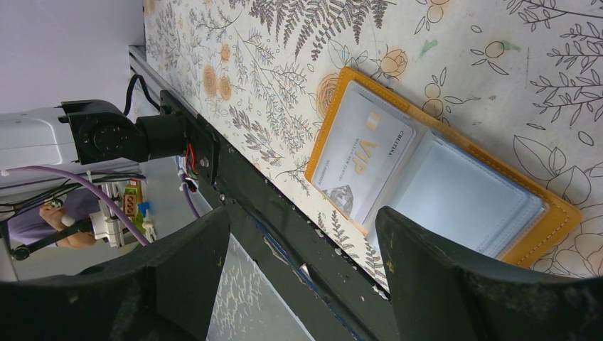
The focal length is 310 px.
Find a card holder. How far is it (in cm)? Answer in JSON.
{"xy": [438, 177], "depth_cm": 17.4}
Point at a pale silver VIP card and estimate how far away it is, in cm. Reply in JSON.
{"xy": [369, 138], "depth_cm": 20.6}
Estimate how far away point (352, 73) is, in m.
0.212
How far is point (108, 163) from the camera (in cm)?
72.1
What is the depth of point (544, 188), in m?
0.147
